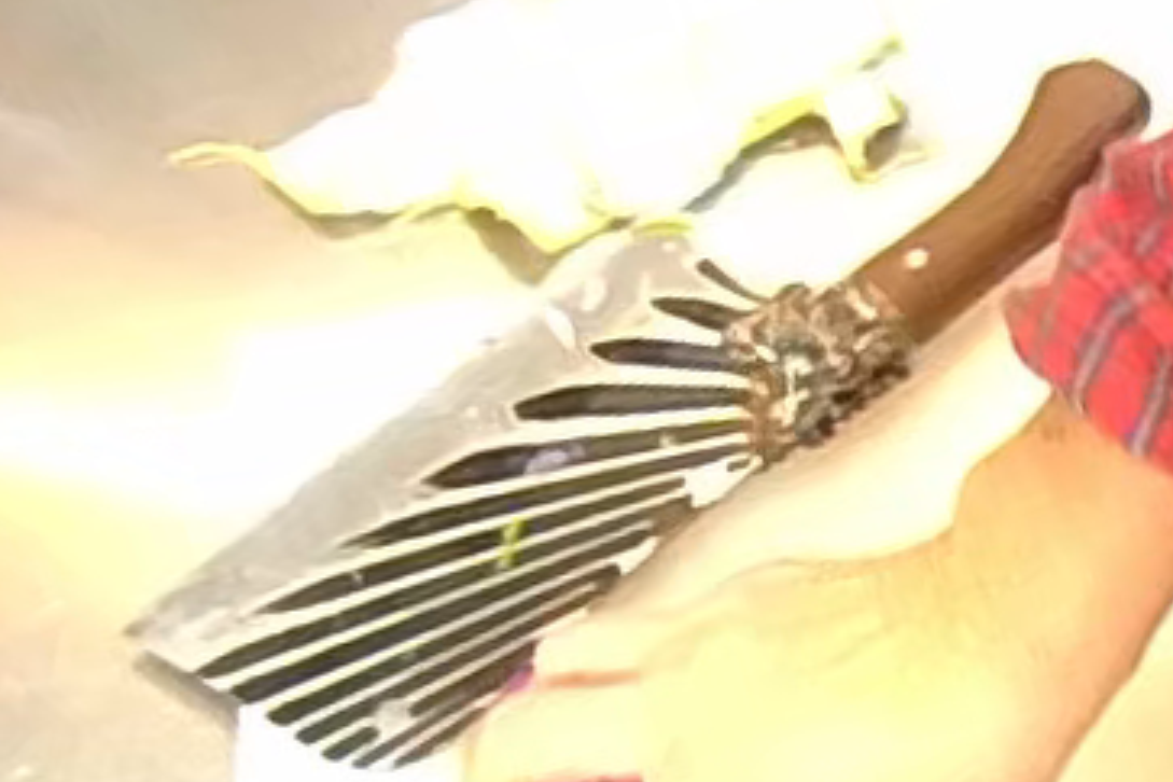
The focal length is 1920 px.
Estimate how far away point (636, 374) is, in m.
0.518
